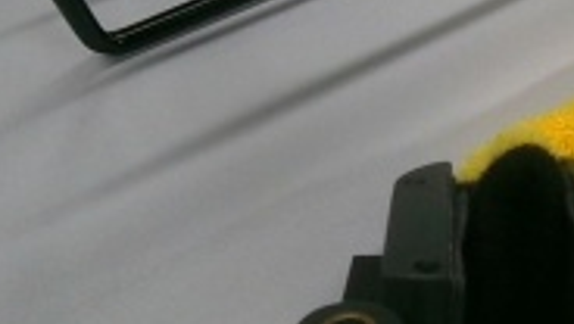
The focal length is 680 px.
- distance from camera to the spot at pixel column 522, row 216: 8.6 cm.
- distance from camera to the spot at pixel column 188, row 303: 11.4 cm.
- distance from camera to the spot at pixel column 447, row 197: 8.5 cm.
